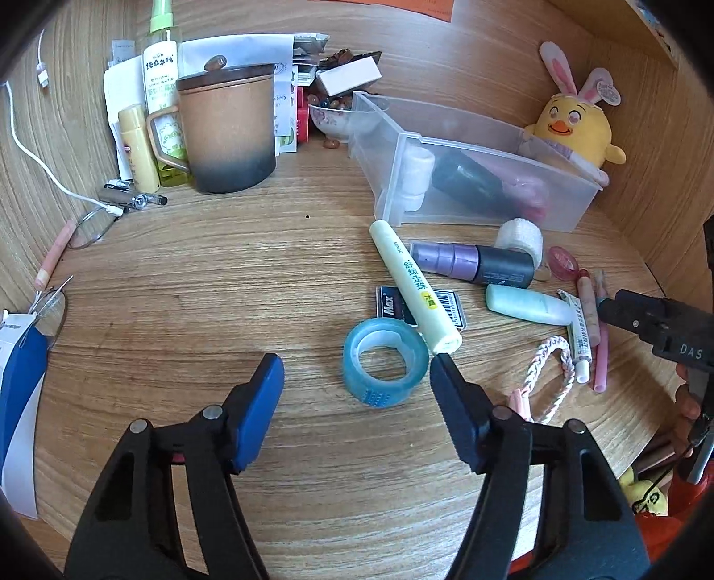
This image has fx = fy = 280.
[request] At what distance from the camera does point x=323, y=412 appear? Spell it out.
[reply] Eleven centimetres
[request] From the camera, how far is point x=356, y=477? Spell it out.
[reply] Ten centimetres
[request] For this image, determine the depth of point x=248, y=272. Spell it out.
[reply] Sixteen centimetres
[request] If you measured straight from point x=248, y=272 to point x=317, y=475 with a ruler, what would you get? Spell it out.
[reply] Twelve centimetres
